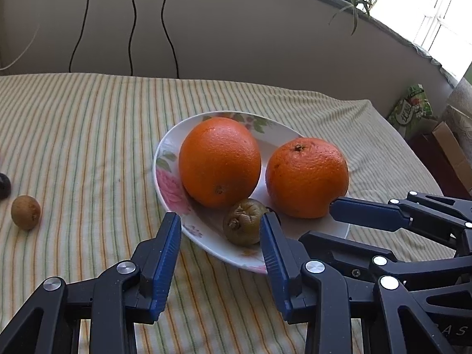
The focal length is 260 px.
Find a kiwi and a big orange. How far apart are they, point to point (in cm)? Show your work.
Kiwi: pixel (242, 219), depth ≈ 16.2 cm
Big orange: pixel (219, 154), depth ≈ 17.4 cm
Offset in the image plane ≈ 4.5 cm
Depth offset = 17.4 − 16.2 = 1.2 cm
Total distance = √(offset in the image plane² + depth offset²) = √(4.5² + 1.2²) = 4.7 cm
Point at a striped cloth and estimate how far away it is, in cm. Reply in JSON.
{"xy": [79, 139], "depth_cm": 22.9}
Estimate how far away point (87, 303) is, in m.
0.065
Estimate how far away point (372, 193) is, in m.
0.280
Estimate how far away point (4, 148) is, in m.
0.190
